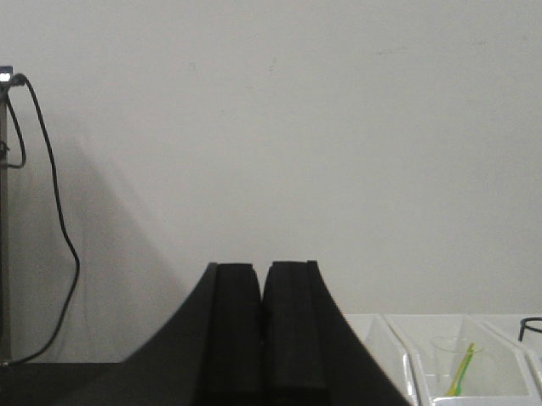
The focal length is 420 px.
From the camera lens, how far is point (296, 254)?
85.1 cm

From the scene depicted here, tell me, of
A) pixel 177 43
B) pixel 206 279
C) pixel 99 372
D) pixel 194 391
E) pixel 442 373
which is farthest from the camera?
pixel 177 43

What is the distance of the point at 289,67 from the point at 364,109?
176 millimetres

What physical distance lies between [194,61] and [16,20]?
1.350 feet

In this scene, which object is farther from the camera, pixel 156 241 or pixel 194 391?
pixel 156 241

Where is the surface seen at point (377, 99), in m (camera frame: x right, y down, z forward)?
(0.215, -0.210, 0.847)

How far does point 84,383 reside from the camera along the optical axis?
0.762 m

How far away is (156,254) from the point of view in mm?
877

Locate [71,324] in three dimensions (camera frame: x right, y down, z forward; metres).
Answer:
(-0.419, 0.255, 0.886)

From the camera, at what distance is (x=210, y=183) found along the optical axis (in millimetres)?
870

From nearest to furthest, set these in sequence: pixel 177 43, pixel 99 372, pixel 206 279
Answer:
1. pixel 206 279
2. pixel 99 372
3. pixel 177 43

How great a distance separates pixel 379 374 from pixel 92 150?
913 mm

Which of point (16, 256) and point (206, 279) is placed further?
point (16, 256)

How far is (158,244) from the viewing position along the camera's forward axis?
0.876 metres

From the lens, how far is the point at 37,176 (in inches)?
35.00

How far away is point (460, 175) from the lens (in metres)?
0.841

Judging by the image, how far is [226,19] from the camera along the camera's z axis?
2.830 feet

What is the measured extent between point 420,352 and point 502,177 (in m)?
0.381

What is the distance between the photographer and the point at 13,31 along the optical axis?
894mm

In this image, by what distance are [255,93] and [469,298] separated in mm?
591

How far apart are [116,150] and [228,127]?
0.243 meters

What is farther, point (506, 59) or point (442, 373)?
point (506, 59)

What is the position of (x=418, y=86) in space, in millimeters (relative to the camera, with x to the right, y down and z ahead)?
(295, -236, 843)
